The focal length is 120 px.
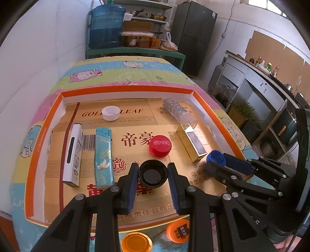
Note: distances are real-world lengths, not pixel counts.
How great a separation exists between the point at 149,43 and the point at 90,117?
0.935m

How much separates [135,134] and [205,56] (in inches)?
95.94

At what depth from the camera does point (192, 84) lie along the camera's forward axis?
14.82 inches

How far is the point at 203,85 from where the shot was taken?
1.847 meters

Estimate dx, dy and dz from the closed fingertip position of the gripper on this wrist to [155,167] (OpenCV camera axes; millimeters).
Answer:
(3, 0, -3)

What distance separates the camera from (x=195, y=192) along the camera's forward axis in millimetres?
74

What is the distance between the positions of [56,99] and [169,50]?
3.202 ft

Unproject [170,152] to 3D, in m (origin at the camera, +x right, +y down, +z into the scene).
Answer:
(0.025, 0.025, 0.168)

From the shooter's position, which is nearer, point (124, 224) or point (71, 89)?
point (124, 224)

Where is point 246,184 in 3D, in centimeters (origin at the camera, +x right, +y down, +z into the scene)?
(9.2, 4.8, 8.3)

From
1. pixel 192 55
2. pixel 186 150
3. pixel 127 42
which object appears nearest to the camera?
pixel 186 150

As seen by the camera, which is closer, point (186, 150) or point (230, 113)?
point (186, 150)

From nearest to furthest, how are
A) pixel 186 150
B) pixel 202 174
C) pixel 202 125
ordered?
pixel 202 174
pixel 186 150
pixel 202 125

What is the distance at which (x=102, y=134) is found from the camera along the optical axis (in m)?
0.148

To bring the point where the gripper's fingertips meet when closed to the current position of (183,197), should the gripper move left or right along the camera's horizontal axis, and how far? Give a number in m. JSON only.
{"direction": "right", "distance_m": 0.021}

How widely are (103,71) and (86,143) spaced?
315mm

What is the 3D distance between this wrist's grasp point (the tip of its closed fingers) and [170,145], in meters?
0.042

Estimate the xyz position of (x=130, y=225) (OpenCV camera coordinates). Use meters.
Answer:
(-0.024, 0.094, 0.096)

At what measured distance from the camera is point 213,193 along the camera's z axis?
0.448 feet

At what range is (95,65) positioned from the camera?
0.392m

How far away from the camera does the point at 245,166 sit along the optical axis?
0.406 feet

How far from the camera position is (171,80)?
0.361 metres

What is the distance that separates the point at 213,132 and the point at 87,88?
0.865ft

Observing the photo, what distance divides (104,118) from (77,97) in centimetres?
9.0

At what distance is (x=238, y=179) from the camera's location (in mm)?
95

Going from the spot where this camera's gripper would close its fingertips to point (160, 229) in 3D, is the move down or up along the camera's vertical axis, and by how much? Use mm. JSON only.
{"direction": "down", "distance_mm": 69}

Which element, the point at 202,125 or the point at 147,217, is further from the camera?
the point at 202,125
